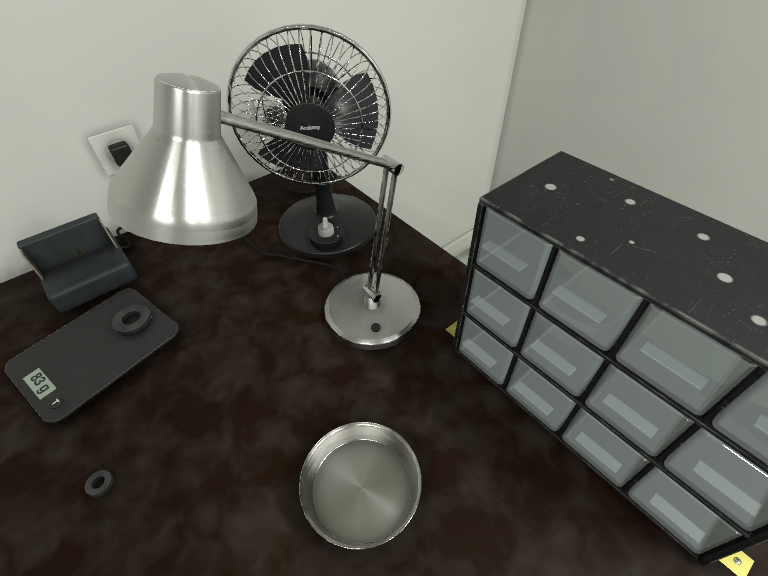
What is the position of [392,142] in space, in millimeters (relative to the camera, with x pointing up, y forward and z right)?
(456, 1341, 27)

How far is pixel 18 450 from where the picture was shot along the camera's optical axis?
0.60 metres

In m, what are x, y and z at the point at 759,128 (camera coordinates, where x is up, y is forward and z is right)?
(0.402, 1.079, 0.947)

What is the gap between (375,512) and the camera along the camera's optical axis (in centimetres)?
52.8

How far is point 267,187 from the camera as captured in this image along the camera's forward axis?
3.410ft

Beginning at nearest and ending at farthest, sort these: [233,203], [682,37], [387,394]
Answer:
1. [233,203]
2. [387,394]
3. [682,37]

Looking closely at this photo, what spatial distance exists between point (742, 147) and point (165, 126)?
1.38m

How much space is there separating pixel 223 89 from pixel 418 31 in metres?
0.57

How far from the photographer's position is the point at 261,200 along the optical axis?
1.00 m

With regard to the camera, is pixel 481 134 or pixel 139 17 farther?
pixel 481 134

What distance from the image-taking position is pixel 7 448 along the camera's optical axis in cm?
60.2

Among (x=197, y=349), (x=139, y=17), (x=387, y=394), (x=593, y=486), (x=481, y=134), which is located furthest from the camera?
(x=481, y=134)

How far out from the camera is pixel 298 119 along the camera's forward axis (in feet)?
2.20

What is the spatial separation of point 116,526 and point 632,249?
67.7 centimetres

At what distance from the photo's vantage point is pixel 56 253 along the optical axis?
0.78 m

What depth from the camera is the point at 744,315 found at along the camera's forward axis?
36.5 centimetres

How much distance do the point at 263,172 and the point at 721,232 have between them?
3.156 feet

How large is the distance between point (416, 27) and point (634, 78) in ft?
2.14

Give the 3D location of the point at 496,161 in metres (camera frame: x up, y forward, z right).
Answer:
(0.529, 1.788, 0.470)

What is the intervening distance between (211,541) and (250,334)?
31.4 cm

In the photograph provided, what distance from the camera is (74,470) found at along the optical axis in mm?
580

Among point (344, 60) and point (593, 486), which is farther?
point (344, 60)

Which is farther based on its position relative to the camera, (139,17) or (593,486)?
(139,17)
